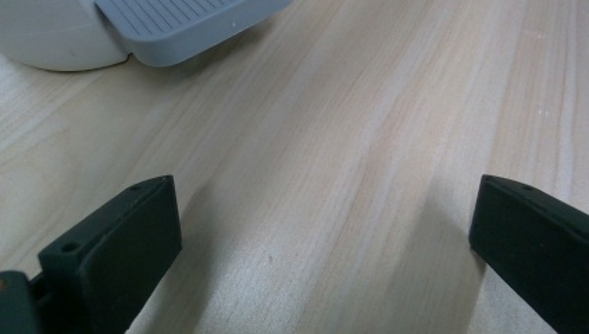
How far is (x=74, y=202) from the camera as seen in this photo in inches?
4.08

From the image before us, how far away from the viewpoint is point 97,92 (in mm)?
125

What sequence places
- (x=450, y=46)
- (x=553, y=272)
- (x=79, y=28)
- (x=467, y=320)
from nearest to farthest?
(x=553, y=272) < (x=467, y=320) < (x=79, y=28) < (x=450, y=46)

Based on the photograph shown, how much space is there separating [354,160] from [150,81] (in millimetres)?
92

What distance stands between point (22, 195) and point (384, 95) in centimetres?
14.0

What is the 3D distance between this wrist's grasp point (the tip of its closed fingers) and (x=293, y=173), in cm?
1.2

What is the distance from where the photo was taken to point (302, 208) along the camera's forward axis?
103 mm

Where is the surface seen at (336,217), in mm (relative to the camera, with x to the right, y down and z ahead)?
(14, 17, 102)

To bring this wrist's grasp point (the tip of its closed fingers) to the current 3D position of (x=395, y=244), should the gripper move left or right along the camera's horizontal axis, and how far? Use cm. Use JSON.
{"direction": "right", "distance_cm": 2.3}

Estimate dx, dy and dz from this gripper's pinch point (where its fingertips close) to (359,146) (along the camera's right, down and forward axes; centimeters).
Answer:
(1.5, -1.5, 0.1)

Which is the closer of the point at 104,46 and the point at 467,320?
the point at 467,320

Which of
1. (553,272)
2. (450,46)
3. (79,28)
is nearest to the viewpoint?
(553,272)

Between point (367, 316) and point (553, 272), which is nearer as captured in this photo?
point (553, 272)

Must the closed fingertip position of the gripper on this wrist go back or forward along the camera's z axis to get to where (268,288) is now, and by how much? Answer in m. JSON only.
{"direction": "back", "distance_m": 0.022}

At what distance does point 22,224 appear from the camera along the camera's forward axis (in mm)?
100

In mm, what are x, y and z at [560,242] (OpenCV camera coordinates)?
(52, 15, 58)

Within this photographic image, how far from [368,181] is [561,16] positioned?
139mm

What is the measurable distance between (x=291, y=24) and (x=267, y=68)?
0.100 feet

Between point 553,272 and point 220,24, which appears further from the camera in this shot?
point 220,24

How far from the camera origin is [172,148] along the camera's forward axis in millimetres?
114

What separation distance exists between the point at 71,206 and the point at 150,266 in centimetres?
5.3

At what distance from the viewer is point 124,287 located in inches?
2.50

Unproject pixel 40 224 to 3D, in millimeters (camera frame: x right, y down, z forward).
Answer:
(-85, 19, 100)

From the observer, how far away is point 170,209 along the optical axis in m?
0.080

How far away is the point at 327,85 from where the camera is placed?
0.419 ft

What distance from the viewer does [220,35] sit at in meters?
0.104

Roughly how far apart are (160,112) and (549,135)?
15.4cm
